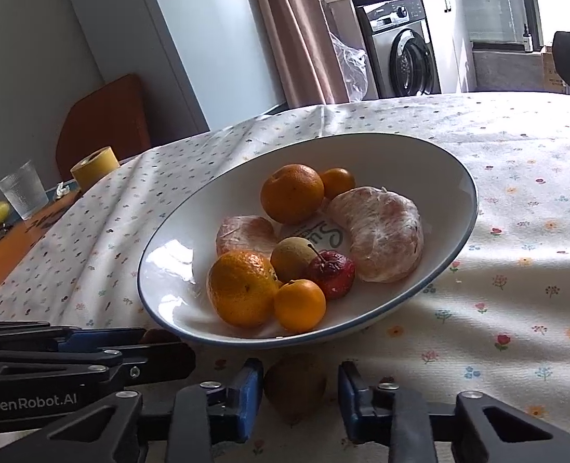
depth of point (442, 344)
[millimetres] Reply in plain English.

The z-distance from the camera to point (442, 344) is 160 mm.

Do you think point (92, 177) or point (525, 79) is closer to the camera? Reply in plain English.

The nearer to the camera, of point (92, 177) and point (525, 79), is point (92, 177).

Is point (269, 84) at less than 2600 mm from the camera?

Yes

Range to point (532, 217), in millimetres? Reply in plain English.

In this image, the depth of point (532, 217) is roughly 206 mm.

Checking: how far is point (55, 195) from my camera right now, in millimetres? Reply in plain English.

The range from the camera to point (55, 195) is 665 mm.

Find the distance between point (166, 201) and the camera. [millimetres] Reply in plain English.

The z-distance from the camera to point (166, 201) is 410 mm.

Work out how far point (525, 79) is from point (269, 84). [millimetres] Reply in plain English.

In the real scene, point (525, 79) and point (269, 84) are separated by 1936 mm, point to point.

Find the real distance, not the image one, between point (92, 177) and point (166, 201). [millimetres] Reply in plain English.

The segment joining point (92, 177) and point (166, 201) has a length of 249 mm.

